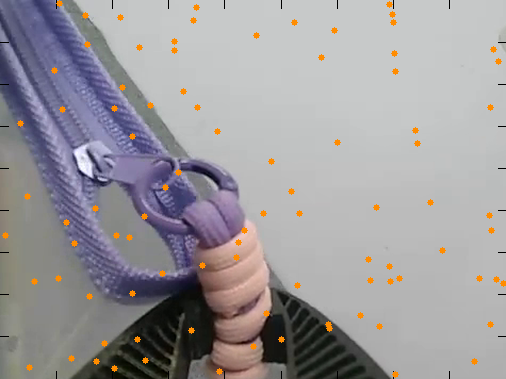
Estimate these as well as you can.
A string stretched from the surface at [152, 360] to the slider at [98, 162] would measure 2 inches.
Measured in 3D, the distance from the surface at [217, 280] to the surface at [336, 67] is 17 inches.
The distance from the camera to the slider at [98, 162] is 5 inches.
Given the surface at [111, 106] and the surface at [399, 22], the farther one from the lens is the surface at [399, 22].
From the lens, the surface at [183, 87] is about 22 inches away.
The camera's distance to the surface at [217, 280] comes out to 4 inches.
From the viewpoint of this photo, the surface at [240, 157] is 22 inches away.
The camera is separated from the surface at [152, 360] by 4 inches.
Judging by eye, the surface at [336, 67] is 20 inches from the camera.
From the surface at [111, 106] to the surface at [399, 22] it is 17 inches.
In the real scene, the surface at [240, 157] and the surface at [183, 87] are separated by 4 inches, point to point.
